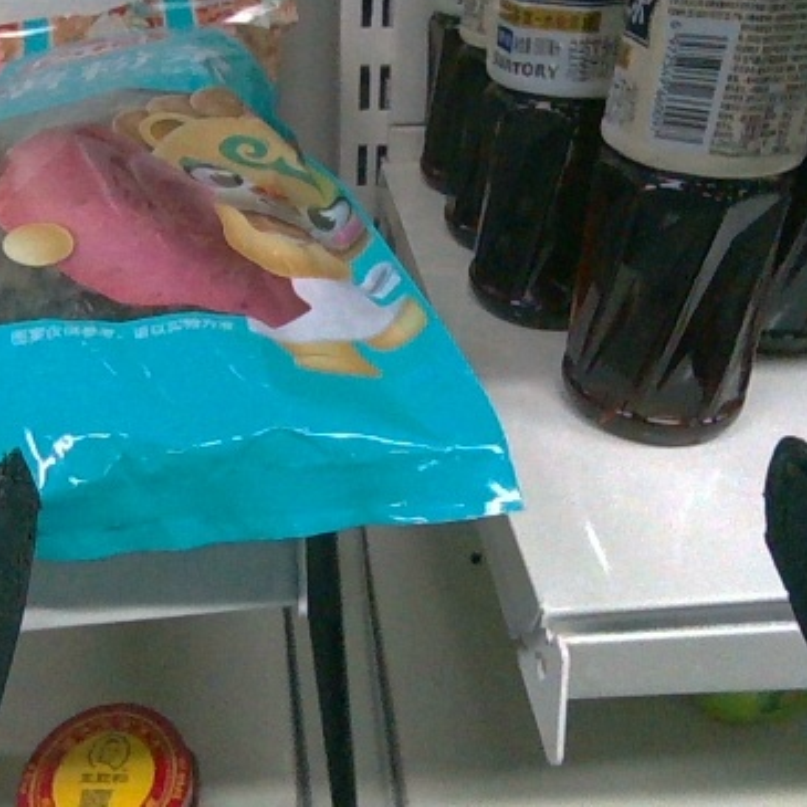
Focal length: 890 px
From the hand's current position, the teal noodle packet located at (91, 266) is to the left.
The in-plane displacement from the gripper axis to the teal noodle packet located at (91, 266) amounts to 0.066m left and 0.041m down.
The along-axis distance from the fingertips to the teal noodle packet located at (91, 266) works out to 0.129m.
